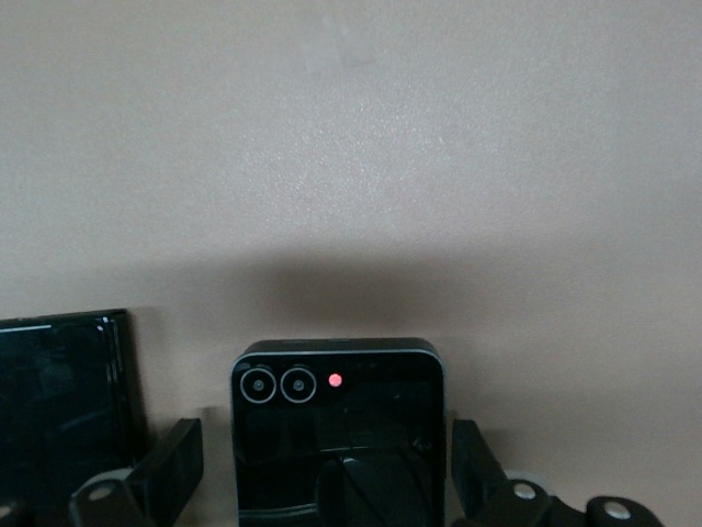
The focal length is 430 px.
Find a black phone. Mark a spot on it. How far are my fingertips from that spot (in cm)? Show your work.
Where the fingertips would meet: pixel (327, 429), depth ≈ 16.4 cm
Black phone: pixel (340, 419), depth ≈ 13.7 cm
Ahead = object depth - fingertip depth = 13.7 - 16.4 = -2.7 cm
Right of the fingertips ≈ 0.6 cm
Down from the fingertips ≈ -1.3 cm
Total distance = sqrt(ahead^2 + right^2 + down^2) = sqrt((-2.7)^2 + 0.6^2 + (-1.3)^2) = 3.1 cm
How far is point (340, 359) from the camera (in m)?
0.14
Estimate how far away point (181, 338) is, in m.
0.15
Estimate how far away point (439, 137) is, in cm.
14.6
